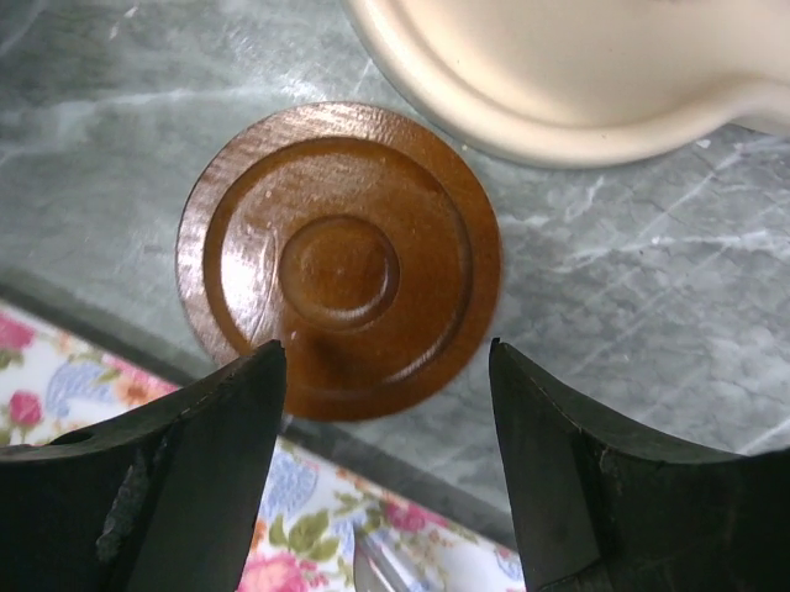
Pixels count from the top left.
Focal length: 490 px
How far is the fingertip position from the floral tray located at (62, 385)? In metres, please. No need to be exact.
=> 0.12 meters
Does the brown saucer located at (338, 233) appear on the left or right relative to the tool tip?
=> Left
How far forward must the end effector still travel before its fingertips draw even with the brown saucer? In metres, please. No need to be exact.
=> 0.04 meters
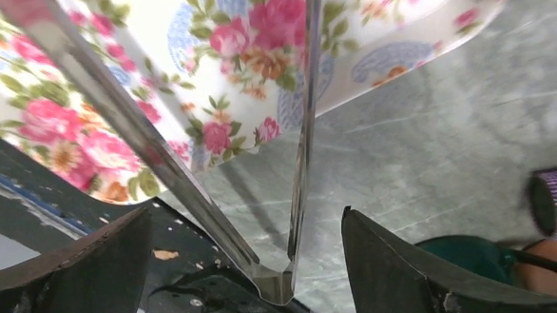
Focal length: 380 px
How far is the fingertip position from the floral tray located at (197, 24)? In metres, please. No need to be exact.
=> 0.08 meters
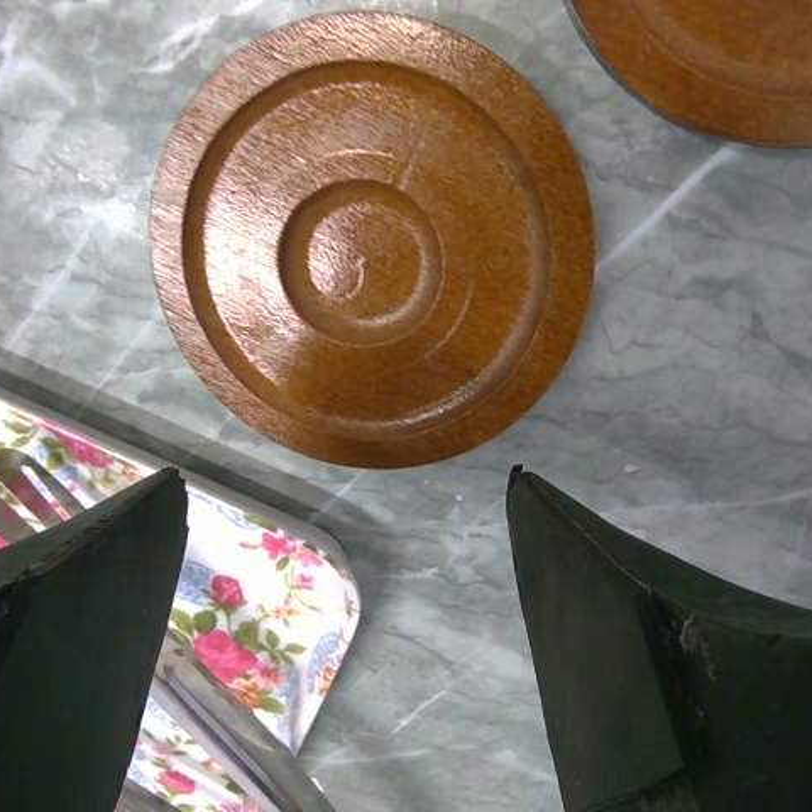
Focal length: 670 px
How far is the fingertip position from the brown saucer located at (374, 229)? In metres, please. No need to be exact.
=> 0.06 meters
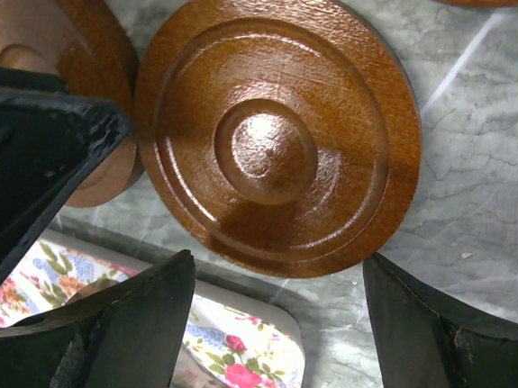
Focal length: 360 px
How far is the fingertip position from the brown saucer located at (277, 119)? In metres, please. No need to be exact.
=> 0.06 meters
